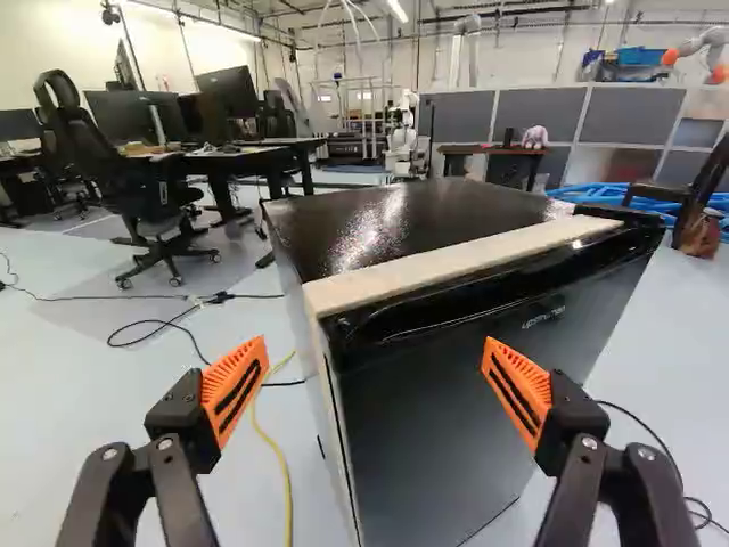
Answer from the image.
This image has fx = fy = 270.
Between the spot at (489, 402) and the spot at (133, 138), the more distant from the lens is the spot at (133, 138).
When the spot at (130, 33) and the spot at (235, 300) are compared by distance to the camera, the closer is the spot at (235, 300).
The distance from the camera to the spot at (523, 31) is 5.6 metres.
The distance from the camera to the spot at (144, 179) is 1.4 metres.
